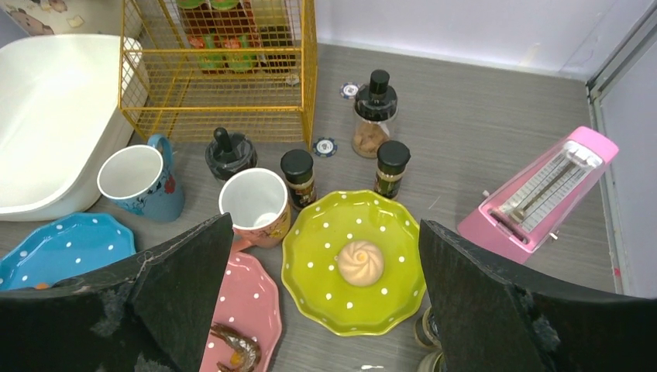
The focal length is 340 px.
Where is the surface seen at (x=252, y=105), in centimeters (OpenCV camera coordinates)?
(-14.3, -15.0, 61.0)

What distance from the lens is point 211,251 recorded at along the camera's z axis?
0.414ft

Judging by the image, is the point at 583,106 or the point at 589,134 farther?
the point at 583,106

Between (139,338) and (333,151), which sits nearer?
(139,338)

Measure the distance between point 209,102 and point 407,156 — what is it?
396 millimetres

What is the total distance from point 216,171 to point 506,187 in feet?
1.143

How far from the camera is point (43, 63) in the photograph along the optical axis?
0.629 m

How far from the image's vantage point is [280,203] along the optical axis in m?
0.436

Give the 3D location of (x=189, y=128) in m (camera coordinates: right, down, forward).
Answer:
(-0.248, -0.104, 0.588)

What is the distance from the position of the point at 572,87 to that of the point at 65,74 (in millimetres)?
957

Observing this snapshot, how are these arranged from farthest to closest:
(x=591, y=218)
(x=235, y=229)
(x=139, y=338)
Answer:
(x=591, y=218) > (x=235, y=229) > (x=139, y=338)

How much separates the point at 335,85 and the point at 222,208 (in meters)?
0.347

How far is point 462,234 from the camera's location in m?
0.465

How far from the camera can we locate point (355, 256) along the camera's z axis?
415mm

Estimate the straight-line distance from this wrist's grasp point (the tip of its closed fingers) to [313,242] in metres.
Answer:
0.321

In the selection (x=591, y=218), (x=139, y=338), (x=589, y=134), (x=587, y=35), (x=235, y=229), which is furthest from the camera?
(x=587, y=35)

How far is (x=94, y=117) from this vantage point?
605mm

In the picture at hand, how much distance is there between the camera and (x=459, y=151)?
0.540 meters

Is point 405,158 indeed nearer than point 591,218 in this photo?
Yes

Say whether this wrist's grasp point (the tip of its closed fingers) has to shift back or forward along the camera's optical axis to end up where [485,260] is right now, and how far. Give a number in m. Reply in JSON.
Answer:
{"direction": "back", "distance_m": 0.055}

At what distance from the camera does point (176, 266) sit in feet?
0.317

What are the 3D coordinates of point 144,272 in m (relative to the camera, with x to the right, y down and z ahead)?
(-0.046, 0.021, 0.083)

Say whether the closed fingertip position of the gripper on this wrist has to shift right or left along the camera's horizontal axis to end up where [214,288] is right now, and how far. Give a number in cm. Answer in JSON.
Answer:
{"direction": "left", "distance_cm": 4.2}

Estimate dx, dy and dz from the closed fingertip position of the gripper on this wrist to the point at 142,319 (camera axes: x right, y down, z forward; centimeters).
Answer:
(-4.2, 1.5, -7.0)

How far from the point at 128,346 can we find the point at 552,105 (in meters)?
0.691

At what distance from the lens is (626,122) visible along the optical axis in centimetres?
54.2

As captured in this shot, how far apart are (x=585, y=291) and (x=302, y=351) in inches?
15.23
